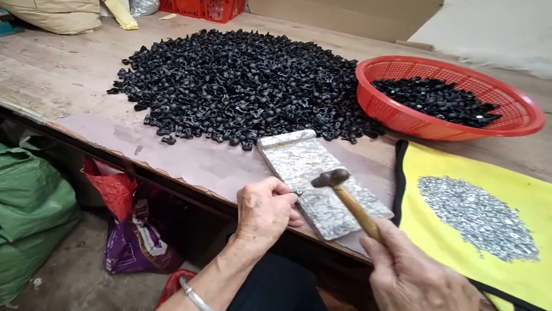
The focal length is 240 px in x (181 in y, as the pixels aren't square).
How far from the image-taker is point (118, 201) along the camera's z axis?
0.473 m

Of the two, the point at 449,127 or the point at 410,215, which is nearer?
the point at 410,215

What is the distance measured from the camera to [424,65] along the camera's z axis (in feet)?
2.058

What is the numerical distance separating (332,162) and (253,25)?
73.4 cm

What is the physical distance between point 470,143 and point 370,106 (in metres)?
0.241

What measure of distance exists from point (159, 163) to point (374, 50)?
0.878 meters

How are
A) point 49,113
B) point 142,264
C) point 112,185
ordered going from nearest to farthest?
point 49,113 → point 112,185 → point 142,264

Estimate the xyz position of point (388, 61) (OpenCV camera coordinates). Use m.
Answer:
(0.241, -0.281, 0.600)

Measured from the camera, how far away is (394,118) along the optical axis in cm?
48.9

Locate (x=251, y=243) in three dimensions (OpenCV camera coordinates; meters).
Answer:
(-0.028, 0.119, 0.259)

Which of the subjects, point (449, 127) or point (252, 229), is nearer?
point (252, 229)

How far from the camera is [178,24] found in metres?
0.700

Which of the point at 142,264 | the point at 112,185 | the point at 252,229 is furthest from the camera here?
the point at 142,264

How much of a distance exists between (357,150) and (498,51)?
80.0 cm

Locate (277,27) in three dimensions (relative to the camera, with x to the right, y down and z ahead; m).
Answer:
(0.006, -0.599, 0.827)

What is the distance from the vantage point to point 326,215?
1.181 ft

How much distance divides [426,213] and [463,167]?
6.71 inches

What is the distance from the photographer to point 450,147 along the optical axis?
1.905ft

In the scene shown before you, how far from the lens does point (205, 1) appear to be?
2.343 ft

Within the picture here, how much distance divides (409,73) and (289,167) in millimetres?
457

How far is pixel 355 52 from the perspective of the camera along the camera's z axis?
0.814 m

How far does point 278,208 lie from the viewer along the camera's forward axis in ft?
0.944

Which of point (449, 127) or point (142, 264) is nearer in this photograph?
point (449, 127)
